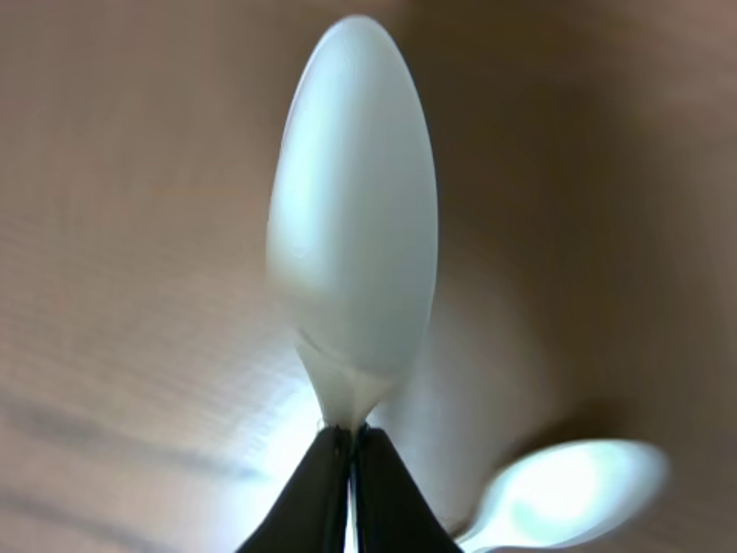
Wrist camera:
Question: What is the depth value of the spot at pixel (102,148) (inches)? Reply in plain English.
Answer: It's roughly 8 in from the lens.

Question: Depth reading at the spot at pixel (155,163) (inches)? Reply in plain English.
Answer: It's about 8 in away.

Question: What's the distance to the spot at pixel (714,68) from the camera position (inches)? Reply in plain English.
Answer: Roughly 8 in.

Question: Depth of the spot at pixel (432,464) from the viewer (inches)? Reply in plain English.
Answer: Approximately 8 in.

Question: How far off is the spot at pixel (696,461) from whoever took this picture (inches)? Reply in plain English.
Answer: That's 8 in.

